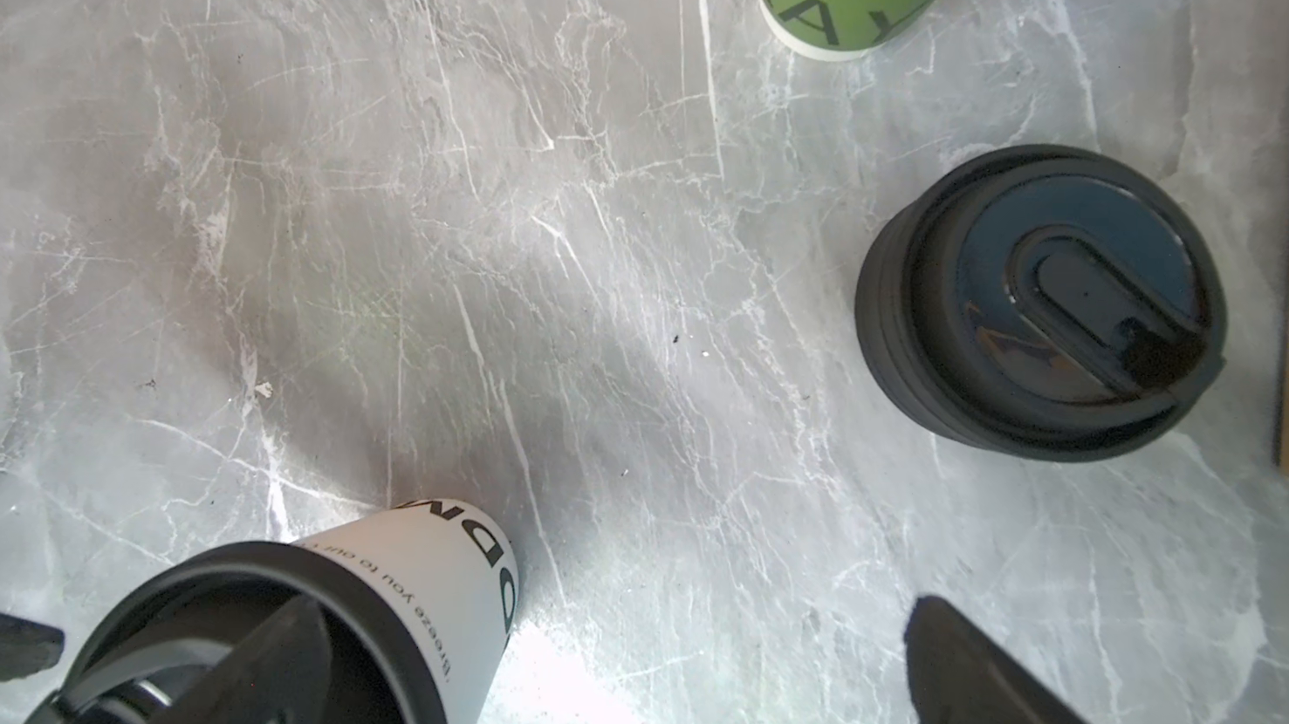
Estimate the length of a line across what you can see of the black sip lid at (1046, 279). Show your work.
Physical span ≈ 8.3 cm
Edge pixels: (1021, 454), (1065, 148)
Span in the image = √((1065 - 1021)² + (454 - 148)²) = 309 px
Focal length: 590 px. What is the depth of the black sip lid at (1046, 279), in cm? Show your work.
Depth = focal length × physical span / span in the image = 590 × 8.3 / 309 = 15.8 cm
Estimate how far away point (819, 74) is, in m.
0.229
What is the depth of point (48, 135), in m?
0.269
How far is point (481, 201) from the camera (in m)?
0.241
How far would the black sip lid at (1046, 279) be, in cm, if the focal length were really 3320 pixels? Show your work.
Depth = focal length × physical span / span in the image = 3320 × 8.3 / 309 = 89.2 cm
